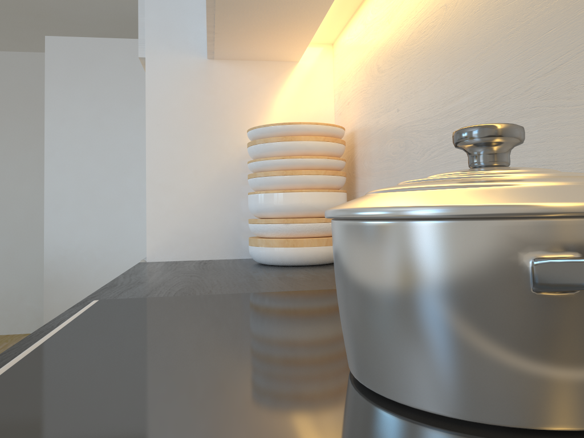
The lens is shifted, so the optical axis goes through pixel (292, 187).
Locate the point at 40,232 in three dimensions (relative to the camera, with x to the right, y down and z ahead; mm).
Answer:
(-2408, 439, 4838)

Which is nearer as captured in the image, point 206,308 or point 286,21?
point 206,308

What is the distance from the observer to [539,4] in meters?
0.59

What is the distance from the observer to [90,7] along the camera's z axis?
3.90 meters

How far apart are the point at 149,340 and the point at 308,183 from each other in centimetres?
77

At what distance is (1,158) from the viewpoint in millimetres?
4817

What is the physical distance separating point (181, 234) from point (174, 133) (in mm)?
296

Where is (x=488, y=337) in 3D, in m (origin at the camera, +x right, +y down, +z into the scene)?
(0.11, 0.09, 0.28)

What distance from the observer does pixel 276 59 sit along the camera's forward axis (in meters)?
1.53

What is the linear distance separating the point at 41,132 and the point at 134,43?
1.78 meters

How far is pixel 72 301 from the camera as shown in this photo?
3.58 m

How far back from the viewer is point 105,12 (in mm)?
4004

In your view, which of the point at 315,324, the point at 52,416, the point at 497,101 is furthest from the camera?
the point at 497,101

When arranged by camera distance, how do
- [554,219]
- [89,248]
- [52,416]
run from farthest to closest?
1. [89,248]
2. [52,416]
3. [554,219]

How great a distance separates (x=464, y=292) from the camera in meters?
0.29

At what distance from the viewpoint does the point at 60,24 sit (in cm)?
422

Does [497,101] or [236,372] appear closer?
[236,372]

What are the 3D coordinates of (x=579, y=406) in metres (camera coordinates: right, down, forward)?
(0.16, 0.12, 0.28)

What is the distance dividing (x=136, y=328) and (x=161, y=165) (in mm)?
952

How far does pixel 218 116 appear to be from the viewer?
1514 millimetres

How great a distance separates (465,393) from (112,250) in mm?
3640

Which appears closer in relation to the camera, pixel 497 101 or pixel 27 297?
pixel 497 101

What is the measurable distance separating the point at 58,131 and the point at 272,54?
2.68 m
